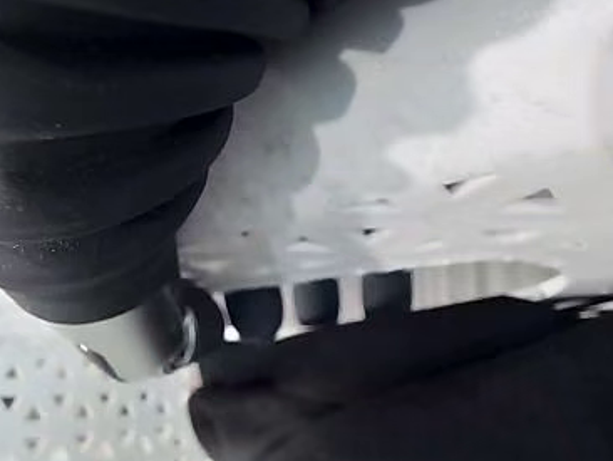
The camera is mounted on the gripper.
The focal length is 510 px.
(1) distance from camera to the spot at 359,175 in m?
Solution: Approximately 0.084 metres.
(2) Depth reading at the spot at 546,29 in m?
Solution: Approximately 0.060 metres.
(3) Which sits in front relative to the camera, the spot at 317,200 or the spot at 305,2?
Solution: The spot at 305,2.
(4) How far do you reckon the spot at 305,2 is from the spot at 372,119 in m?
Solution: Approximately 0.023 metres.
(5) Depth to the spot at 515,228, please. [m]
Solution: Approximately 0.101 metres.
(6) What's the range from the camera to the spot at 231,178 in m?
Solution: Approximately 0.089 metres.
